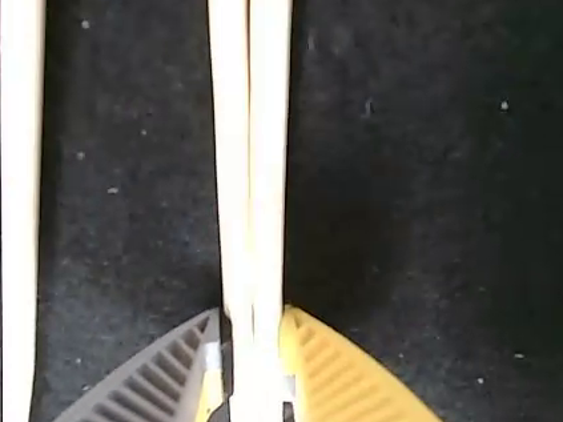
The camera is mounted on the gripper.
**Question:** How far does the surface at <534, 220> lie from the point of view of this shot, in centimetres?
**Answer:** approx. 12.2 centimetres

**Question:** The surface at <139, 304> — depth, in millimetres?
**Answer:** approx. 131 millimetres

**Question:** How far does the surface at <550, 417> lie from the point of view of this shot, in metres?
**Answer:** approx. 0.149 metres

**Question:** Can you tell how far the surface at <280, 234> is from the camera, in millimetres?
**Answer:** approx. 121 millimetres

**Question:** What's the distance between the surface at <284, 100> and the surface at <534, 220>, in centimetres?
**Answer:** approx. 5.6 centimetres

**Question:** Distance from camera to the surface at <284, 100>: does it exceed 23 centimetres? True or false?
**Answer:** false

